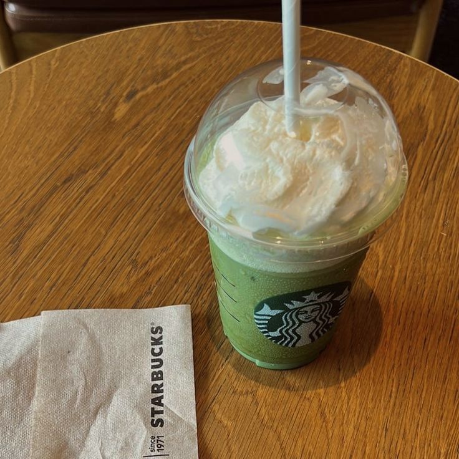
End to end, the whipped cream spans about nine centimetres.
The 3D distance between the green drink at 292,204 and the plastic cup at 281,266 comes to three centimetres.
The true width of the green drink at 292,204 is ten centimetres.
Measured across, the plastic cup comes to nine centimetres.
